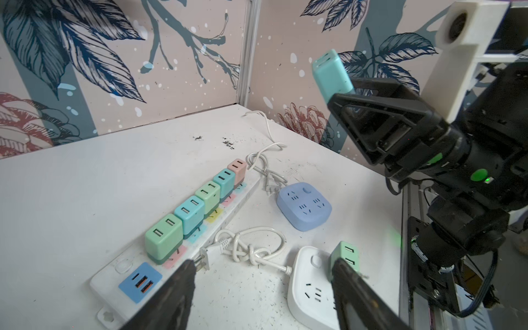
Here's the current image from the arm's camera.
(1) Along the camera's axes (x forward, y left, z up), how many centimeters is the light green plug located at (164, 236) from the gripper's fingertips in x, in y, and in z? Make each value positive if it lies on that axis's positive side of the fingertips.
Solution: 13.2, 12.0, -3.5
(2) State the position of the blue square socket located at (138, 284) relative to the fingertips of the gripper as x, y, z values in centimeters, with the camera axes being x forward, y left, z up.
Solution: 12.8, 14.8, -8.8
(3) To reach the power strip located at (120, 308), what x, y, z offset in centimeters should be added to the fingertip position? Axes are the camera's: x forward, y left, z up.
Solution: 10.7, 15.4, -9.9
